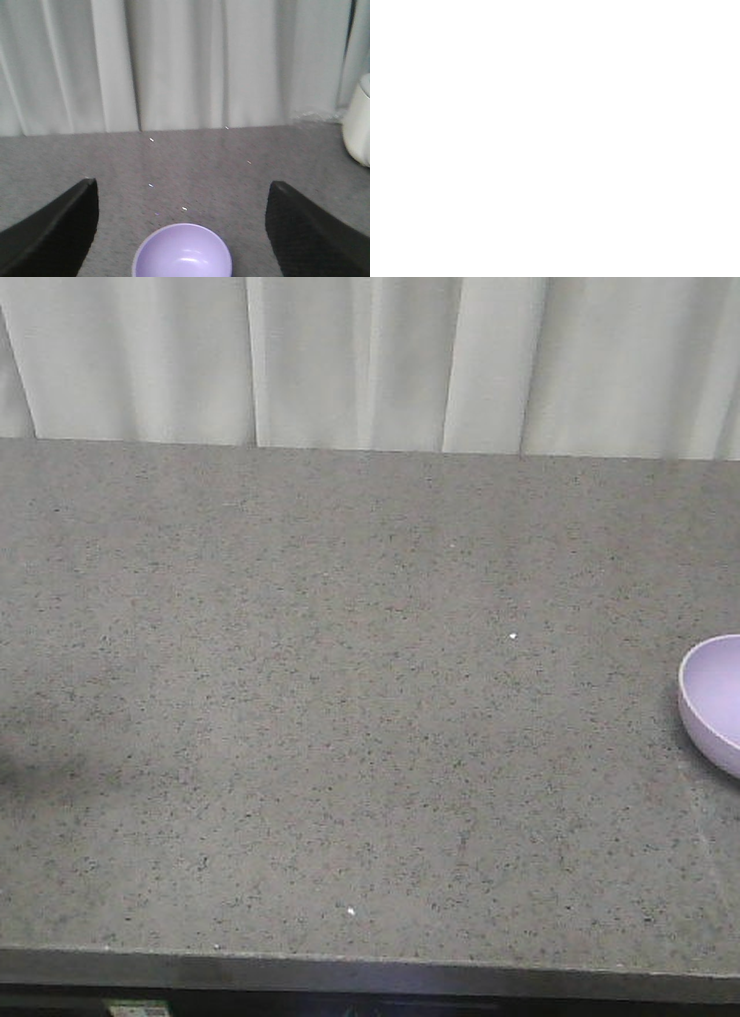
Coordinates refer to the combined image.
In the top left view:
Relative to the camera, the bowl @ (183, 251) sits at a depth of 0.453 m.
The up/down move of the end effector in its own frame that lines it up with the bowl @ (183, 251) is 0.270 m down.
